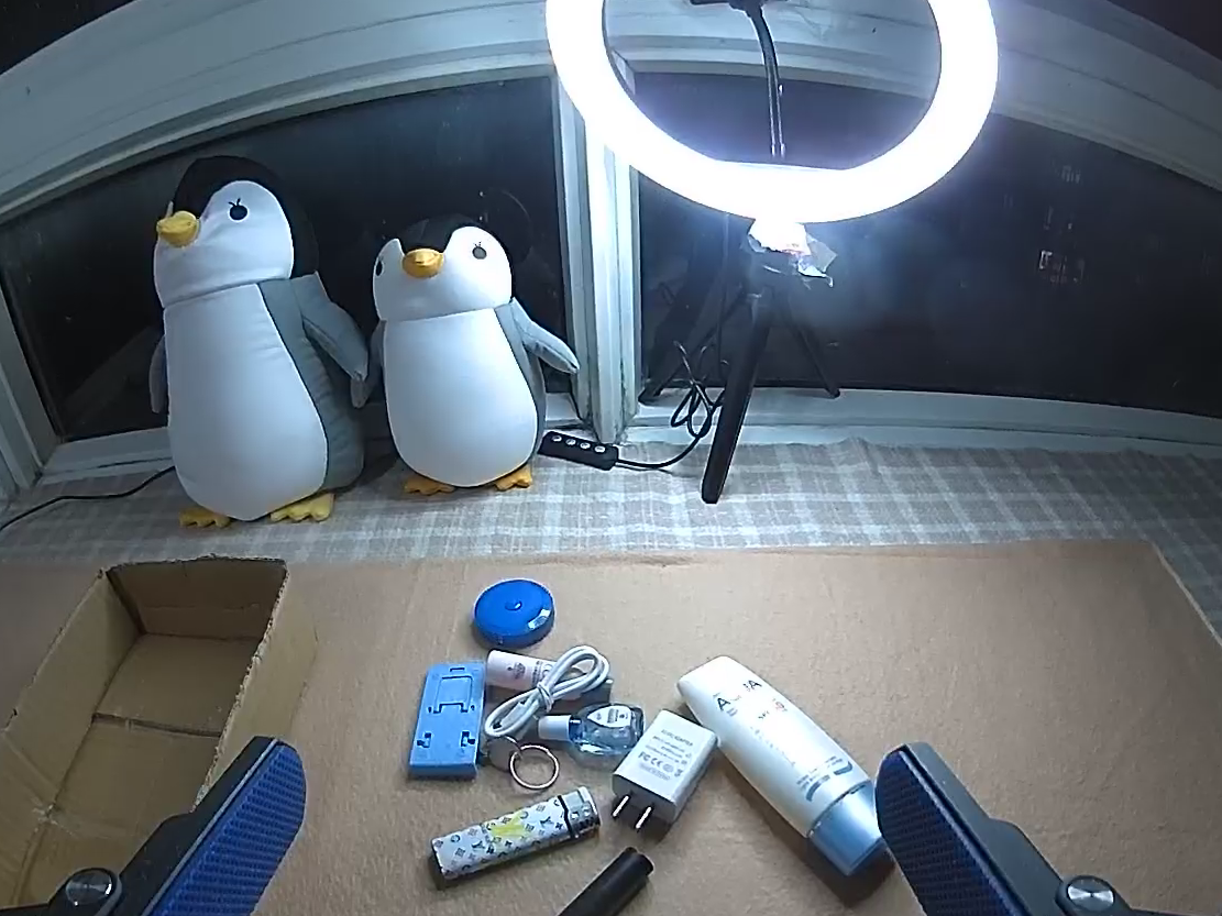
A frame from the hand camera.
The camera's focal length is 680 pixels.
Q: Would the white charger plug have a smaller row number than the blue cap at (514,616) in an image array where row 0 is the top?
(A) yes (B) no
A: (B)
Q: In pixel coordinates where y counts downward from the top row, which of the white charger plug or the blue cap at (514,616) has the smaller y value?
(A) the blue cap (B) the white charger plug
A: (A)
